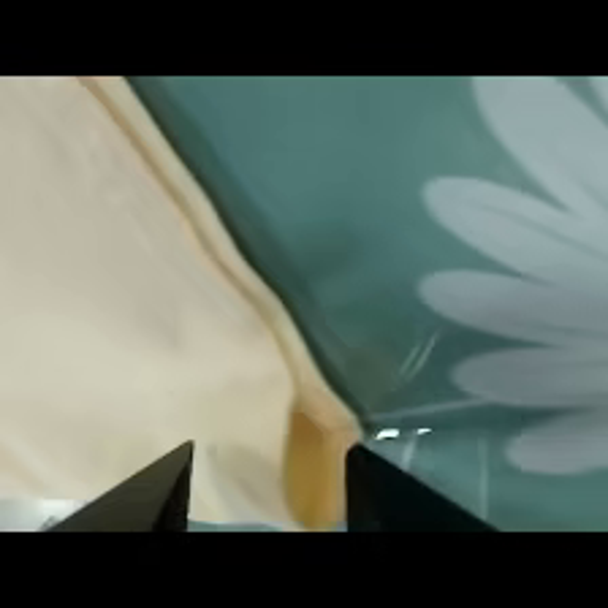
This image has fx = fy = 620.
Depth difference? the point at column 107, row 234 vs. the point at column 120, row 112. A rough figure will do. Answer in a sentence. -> The range offset of the point at column 107, row 234 beyond the point at column 120, row 112 is 31 mm.
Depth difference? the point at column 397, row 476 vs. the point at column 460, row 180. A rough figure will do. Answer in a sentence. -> The range offset of the point at column 397, row 476 beyond the point at column 460, row 180 is 41 mm.
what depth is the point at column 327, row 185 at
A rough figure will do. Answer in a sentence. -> The camera is separated from the point at column 327, row 185 by 139 mm.
